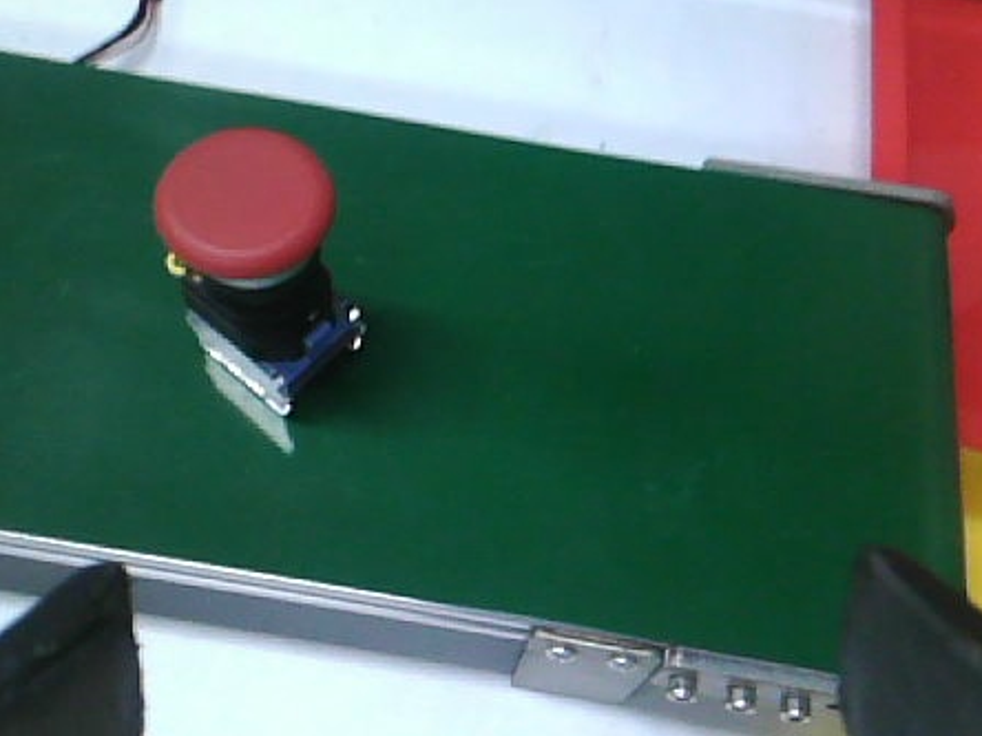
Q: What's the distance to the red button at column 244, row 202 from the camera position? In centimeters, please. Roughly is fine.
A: about 23 cm
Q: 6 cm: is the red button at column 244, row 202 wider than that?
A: no
